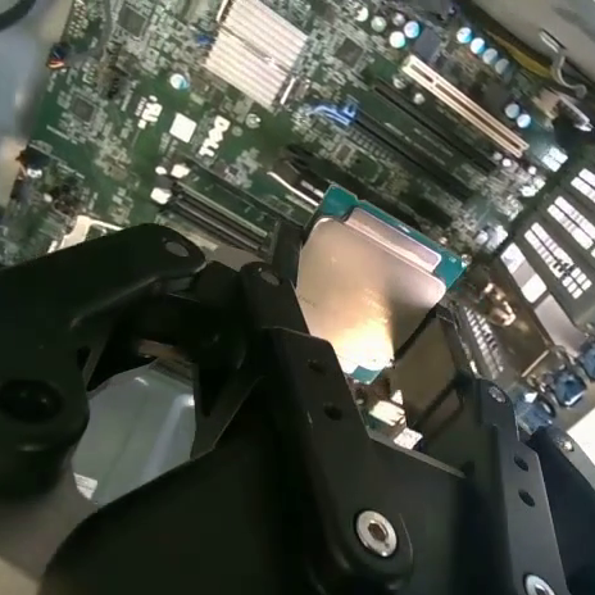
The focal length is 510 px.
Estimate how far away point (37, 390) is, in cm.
6.4
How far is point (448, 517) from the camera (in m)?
0.079
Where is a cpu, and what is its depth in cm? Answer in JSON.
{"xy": [362, 287], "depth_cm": 14.2}
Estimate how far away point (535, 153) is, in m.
0.306
